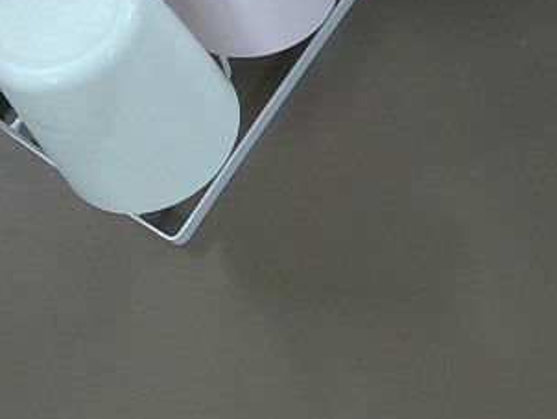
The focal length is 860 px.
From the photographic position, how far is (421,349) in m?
0.395

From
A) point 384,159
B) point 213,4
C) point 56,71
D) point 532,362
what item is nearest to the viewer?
point 56,71

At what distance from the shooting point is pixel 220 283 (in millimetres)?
415

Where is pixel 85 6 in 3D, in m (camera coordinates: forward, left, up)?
(0.274, 0.061, 0.064)

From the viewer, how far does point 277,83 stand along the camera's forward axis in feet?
1.418

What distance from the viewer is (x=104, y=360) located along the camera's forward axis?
41.6cm

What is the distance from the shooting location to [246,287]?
0.413 meters

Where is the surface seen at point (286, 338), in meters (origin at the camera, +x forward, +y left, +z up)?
(0.405, -0.004, -0.060)

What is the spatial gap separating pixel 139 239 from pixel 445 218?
148 millimetres

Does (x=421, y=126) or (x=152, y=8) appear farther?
(x=421, y=126)

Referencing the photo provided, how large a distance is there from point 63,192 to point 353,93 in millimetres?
152

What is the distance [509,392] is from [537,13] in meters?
0.187

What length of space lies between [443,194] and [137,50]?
18.6 cm

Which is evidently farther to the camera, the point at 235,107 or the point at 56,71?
the point at 235,107

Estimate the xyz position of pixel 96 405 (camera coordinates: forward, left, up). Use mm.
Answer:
(412, 83, -90)

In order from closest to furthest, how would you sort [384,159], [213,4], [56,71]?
[56,71]
[213,4]
[384,159]

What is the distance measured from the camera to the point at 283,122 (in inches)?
16.86

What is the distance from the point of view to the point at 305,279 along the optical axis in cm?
41.0

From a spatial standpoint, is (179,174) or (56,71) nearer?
(56,71)

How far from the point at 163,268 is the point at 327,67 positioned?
0.128 metres

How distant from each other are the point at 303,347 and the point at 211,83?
0.473 feet

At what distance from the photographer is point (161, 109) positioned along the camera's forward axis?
29.7 cm

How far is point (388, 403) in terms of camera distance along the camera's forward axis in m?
0.392
